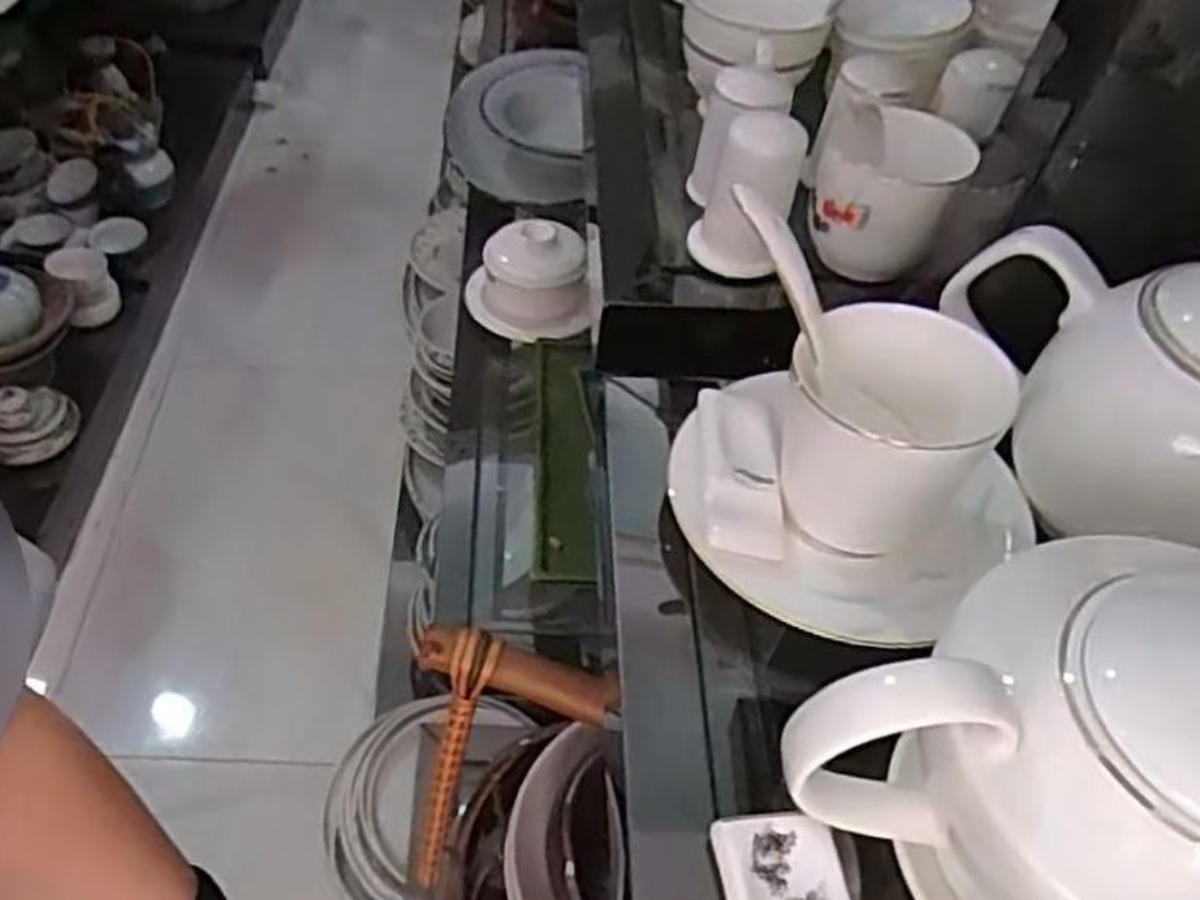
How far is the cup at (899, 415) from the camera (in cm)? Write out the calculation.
Opposite edges: (888, 303), (888, 555)
Real span ≈ 9.7 cm
Span in the image = 555 - 303 = 252 px
Focal length ≈ 980 px
Distance from the camera = focal length · real span / span in the image = 980 · 9.7 / 252 = 37.7 cm
